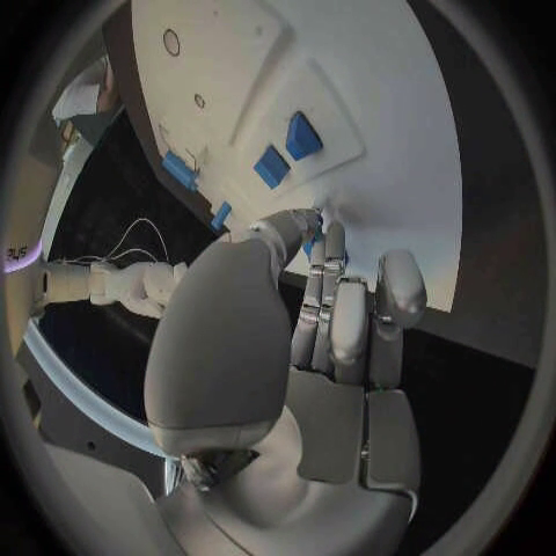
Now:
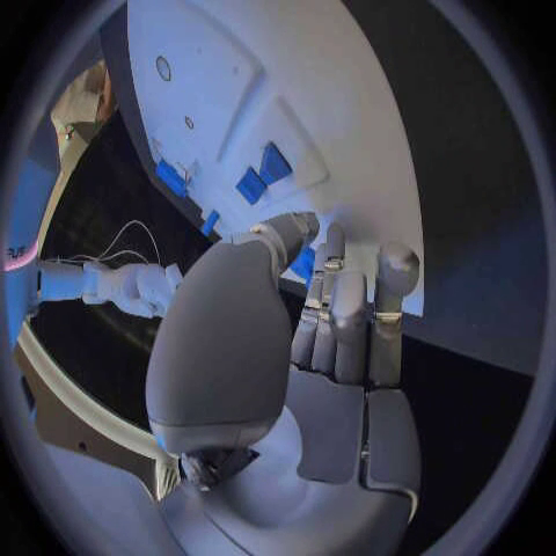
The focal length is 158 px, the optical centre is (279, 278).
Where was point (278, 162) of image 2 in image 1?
[307, 135]
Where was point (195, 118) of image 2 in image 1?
[206, 96]
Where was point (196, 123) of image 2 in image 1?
[207, 101]
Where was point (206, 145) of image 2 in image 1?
[219, 125]
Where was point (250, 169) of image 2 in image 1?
[271, 148]
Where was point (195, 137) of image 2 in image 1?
[205, 119]
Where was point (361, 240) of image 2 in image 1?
[394, 227]
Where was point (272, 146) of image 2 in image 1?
[300, 116]
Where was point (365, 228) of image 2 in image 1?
[400, 214]
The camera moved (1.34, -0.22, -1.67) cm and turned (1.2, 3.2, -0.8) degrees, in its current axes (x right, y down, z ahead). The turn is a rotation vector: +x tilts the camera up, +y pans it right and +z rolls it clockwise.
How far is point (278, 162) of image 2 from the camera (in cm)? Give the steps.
Match in image 1: (307, 135)
Lens distortion: too large to triangulate
Estimated depth ≈ 9.5 cm
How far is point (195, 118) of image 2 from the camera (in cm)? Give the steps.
Match in image 1: (206, 96)
Lens distortion: too large to triangulate
Estimated depth ≈ 10.2 cm
